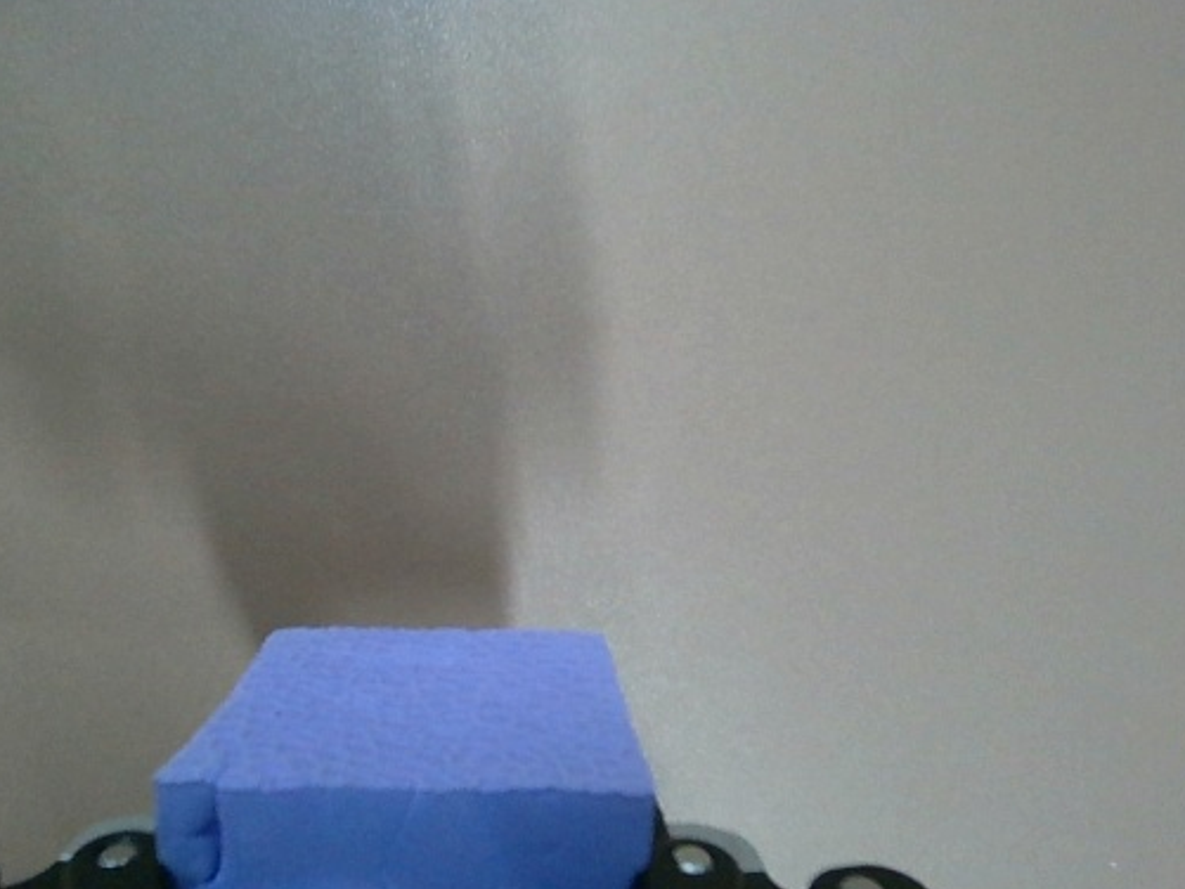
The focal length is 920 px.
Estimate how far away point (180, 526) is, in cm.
22.0
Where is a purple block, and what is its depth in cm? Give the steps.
Position in the image: (410, 814)
Edges: (159, 821), (651, 821)
Size in pixels = 651 − 159 = 492 px
Real size ≈ 5.9 cm
Distance = focal length × real size ÷ size in pixels = 920 × 5.9 ÷ 492 = 11.0 cm
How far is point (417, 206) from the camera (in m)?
0.211
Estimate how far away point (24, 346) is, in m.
0.211
